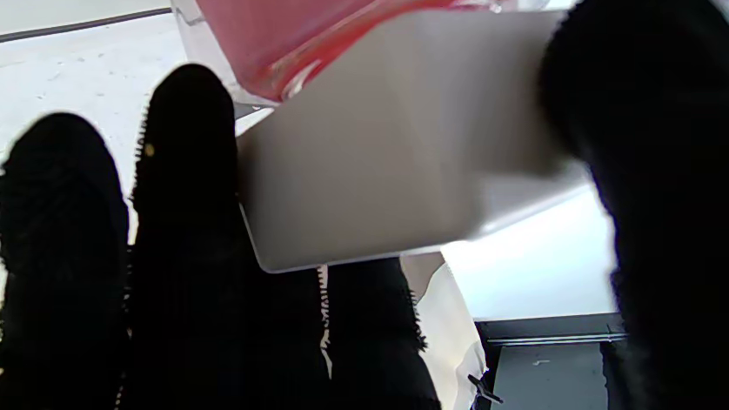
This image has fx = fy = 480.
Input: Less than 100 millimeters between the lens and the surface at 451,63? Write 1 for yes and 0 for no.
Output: 1
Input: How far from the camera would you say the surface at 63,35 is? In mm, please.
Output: 592
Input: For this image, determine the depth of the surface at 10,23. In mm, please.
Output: 517
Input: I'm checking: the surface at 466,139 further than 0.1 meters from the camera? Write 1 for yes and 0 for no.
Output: 0
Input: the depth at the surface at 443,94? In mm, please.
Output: 70
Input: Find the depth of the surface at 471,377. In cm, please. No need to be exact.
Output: 117
